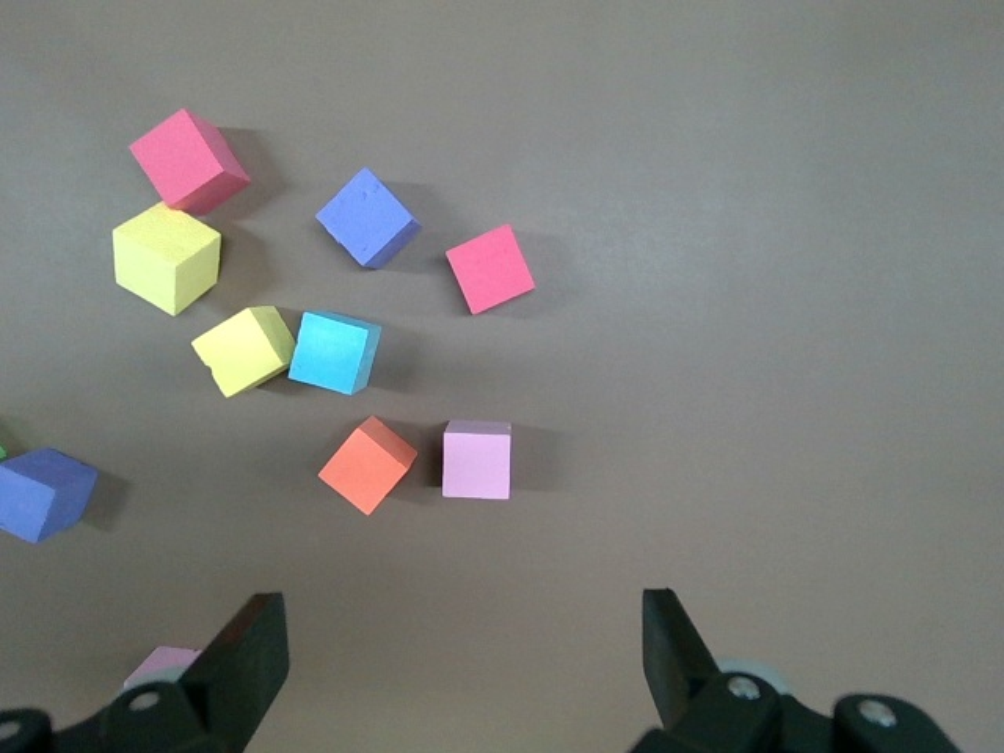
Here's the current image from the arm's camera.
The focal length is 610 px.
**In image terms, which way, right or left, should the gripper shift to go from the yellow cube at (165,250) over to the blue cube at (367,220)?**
Right.

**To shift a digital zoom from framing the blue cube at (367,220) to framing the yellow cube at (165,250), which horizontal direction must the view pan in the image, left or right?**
Left.

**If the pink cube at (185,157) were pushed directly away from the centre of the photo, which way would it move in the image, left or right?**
Left.

